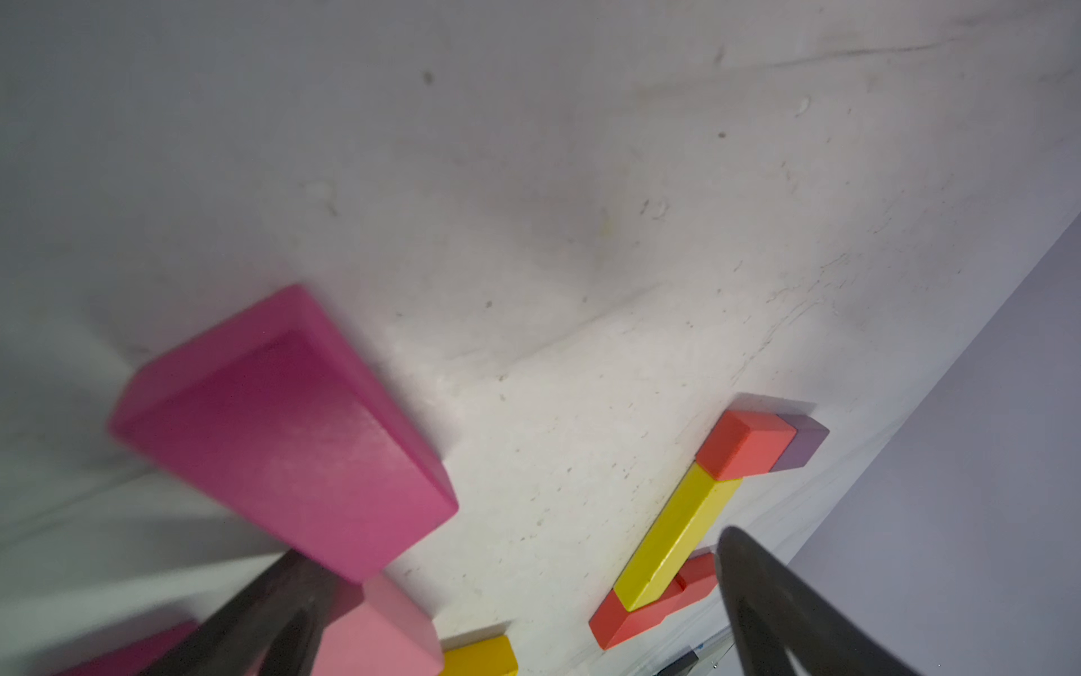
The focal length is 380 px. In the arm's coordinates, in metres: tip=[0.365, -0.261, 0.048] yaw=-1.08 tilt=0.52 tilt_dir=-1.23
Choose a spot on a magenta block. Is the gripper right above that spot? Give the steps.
Magenta block: at (280, 432)
Where the gripper would land: (488, 470)
Error right in the image ≈ -0.040 m
Error up in the image ≈ 0.048 m
Image right, in the arm's axes = (cos(yaw), sin(yaw)) = (cos(-1.08), sin(-1.08)) = (0.471, -0.882)
Image up, in the arm's axes = (-sin(yaw), cos(yaw)) = (0.882, 0.471)
Move = error right × image right + error up × image up = -0.040 × (0.471, -0.882) + 0.048 × (0.882, 0.471) = (0.023, 0.058) m
Target = tip + move = (0.365, -0.261) + (0.023, 0.058) = (0.388, -0.203) m
Length of the move = √(0.023² + 0.058²) = 0.062 m
Lined up (within 0.02 m)? 0.062 ≥ 0.02, so no
